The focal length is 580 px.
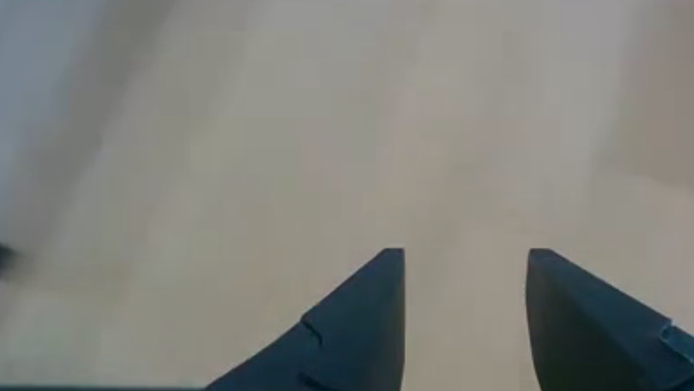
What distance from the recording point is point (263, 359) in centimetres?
6.7

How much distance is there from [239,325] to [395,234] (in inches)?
3.16

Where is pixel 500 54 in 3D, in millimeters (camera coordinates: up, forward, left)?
(68, 272, -75)

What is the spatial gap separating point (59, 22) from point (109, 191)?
115mm

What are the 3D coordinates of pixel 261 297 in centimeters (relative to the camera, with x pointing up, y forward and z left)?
(-4.6, 26.7, 3.8)

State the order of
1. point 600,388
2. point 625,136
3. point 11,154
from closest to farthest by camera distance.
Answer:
1. point 600,388
2. point 625,136
3. point 11,154

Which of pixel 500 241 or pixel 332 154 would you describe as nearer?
pixel 500 241

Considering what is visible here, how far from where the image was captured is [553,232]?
0.242 meters

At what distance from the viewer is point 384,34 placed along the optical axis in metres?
0.290

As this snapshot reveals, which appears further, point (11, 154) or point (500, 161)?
point (11, 154)

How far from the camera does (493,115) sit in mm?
264

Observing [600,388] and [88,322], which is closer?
[600,388]

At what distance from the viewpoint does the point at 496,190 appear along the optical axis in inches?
9.98

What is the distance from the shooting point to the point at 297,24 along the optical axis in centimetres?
30.5

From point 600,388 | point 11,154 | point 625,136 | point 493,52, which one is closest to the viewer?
point 600,388

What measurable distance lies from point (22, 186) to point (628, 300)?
315 mm

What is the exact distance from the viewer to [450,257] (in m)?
0.251

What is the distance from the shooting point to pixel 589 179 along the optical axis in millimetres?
245

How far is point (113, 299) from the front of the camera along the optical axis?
11.23 inches

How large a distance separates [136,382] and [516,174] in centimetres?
19.4

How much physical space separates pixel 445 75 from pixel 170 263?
15.8cm

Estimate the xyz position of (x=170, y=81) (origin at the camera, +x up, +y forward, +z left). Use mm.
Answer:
(60, 314, 92)

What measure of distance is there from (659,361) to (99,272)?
0.906 feet
